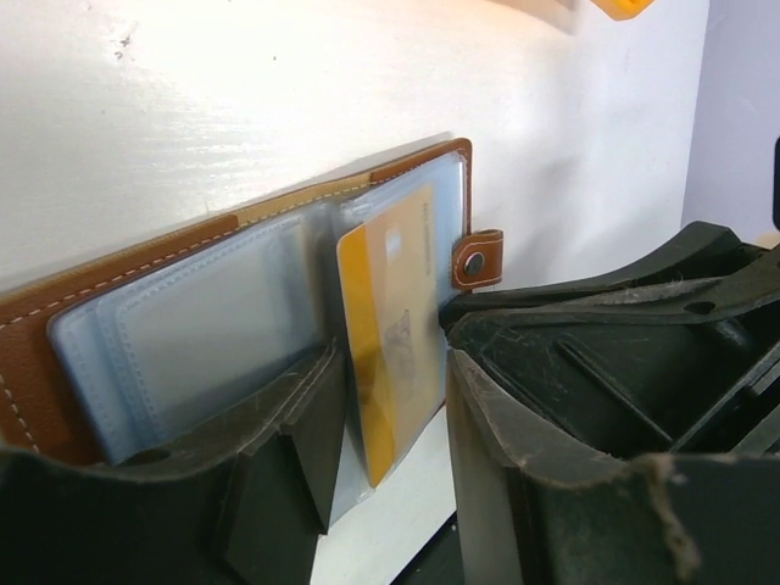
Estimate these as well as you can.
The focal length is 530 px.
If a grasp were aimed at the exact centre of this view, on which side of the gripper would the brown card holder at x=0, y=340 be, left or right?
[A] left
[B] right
[A] left
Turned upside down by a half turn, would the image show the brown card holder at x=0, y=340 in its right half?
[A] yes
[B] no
[A] yes
